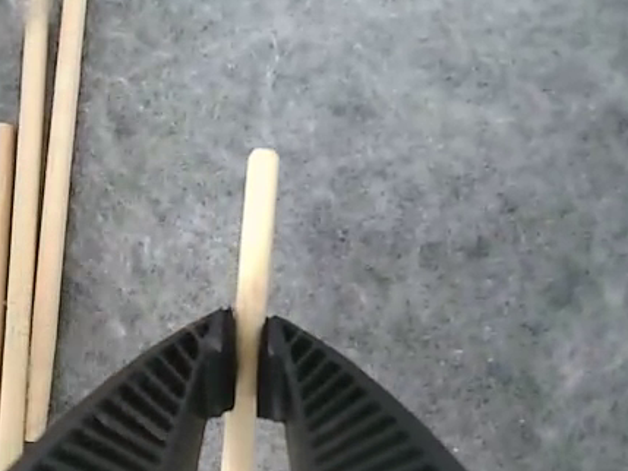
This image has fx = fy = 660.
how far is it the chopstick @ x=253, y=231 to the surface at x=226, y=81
Measured in 3D, the distance from the chopstick @ x=253, y=231 to the surface at x=226, y=81 is 51mm.
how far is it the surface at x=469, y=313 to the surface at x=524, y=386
Measured in 3D, the distance from the surface at x=469, y=313 to the surface at x=524, y=386 is 19mm.
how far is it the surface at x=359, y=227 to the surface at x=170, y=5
Measured in 3D, the distance from the surface at x=359, y=227 to the surface at x=170, y=5 is 77mm.
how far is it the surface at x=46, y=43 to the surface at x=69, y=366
Measured in 3D, the distance from the surface at x=46, y=43 to the surface at x=69, y=366 is 85mm.
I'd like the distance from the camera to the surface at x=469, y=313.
From the lens, the surface at x=469, y=313 is about 147mm away.
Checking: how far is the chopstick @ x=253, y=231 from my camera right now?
The estimated depth of the chopstick @ x=253, y=231 from the camera is 132mm.
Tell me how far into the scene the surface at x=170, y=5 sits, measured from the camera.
Relative to the camera, the surface at x=170, y=5 sits at a depth of 171mm.
